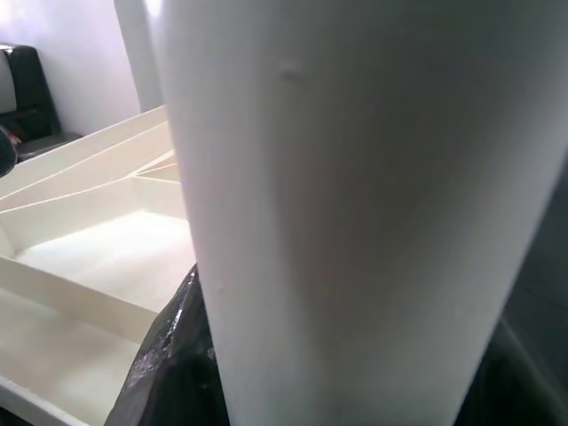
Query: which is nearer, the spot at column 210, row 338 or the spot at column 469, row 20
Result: spot at column 469, row 20
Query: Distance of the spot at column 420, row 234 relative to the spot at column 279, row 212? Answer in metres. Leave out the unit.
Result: 0.020
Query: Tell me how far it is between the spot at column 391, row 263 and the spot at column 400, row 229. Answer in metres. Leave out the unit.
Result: 0.006
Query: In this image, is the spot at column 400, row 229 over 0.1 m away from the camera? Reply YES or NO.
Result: NO
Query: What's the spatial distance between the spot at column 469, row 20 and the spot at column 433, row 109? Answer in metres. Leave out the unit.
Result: 0.010
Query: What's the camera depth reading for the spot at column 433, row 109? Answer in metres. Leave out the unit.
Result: 0.043
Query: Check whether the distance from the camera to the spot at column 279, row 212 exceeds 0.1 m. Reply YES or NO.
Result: NO
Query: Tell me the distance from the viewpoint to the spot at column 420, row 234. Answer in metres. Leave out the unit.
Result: 0.050
